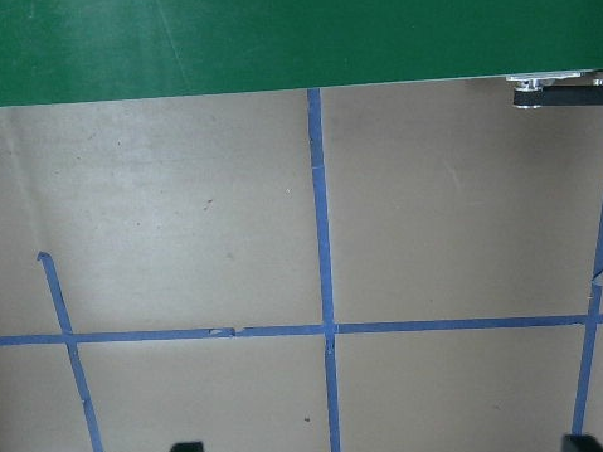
Is pixel (x=277, y=22) more distant from the camera than 20 cm?
A) Yes B) No
A)

Report the depth value at pixel (x=596, y=3).
A) 56.9 cm B) 13.4 cm C) 35.2 cm D) 21.7 cm
C)

How far does pixel (x=259, y=395) lie from the point of view of this shot?
A) 57.0 cm B) 39.1 cm
A)

What's the range from the camera to pixel (x=181, y=286)?
A) 94.4 cm B) 53.1 cm
B)

What depth does the camera see pixel (x=307, y=18) at?
A) 37.0 cm B) 69.5 cm
A)

